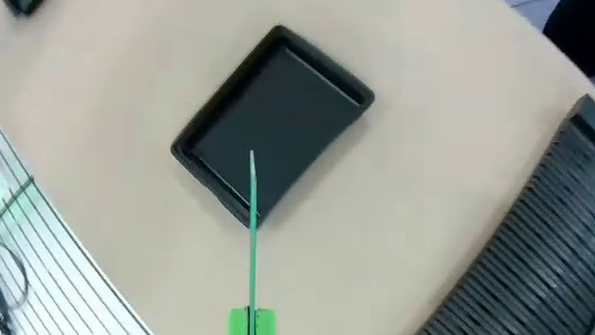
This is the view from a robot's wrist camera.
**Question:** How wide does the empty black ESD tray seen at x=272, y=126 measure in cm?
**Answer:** ~13.0 centimeters

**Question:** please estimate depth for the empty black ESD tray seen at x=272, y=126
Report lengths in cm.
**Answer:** ~43.8 centimeters

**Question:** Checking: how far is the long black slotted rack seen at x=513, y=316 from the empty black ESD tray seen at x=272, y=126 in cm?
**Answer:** ~33.7 centimeters

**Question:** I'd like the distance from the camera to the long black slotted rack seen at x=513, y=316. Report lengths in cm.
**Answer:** ~34.5 centimeters

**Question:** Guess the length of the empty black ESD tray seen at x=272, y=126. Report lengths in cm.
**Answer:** ~19.1 centimeters

